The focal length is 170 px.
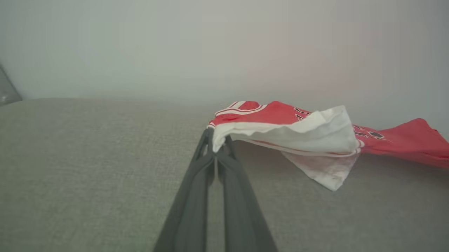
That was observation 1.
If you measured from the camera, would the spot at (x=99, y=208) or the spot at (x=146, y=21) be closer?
The spot at (x=99, y=208).
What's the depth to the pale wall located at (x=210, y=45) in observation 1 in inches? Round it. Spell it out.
Fifteen inches.
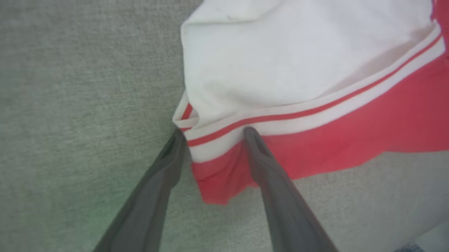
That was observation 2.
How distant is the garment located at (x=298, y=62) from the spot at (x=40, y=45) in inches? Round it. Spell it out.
Five inches.
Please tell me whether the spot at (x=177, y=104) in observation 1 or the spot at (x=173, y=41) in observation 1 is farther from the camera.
The spot at (x=177, y=104) in observation 1.
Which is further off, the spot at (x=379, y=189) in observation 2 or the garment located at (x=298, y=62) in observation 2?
The spot at (x=379, y=189) in observation 2.
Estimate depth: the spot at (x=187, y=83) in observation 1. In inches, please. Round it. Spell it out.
Seventeen inches.
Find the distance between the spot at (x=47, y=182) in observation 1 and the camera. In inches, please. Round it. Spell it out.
Six inches.
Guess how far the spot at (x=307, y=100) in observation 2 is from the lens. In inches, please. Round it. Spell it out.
Four inches.
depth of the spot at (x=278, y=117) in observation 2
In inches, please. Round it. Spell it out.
Four inches.
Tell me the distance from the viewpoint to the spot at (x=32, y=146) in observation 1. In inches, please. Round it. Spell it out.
Eight inches.
